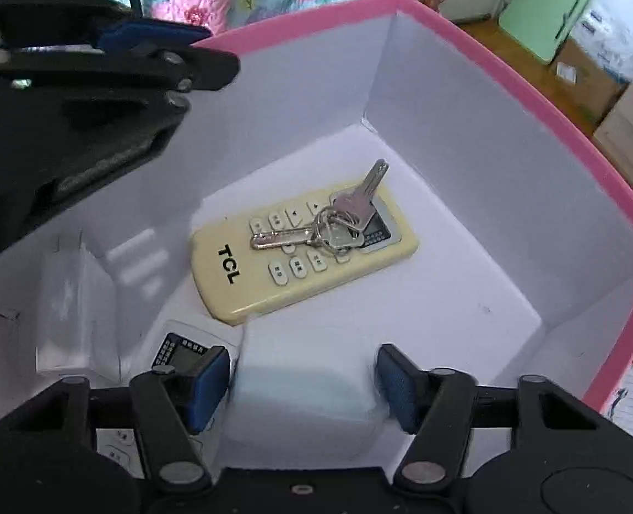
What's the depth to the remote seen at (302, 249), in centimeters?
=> around 22 cm
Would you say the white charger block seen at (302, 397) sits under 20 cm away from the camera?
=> yes
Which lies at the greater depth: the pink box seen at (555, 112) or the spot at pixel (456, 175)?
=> the spot at pixel (456, 175)
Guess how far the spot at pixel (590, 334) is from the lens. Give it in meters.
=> around 0.16 m
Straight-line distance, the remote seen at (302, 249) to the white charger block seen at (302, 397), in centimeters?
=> around 11 cm
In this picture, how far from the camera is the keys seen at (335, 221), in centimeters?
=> around 22 cm
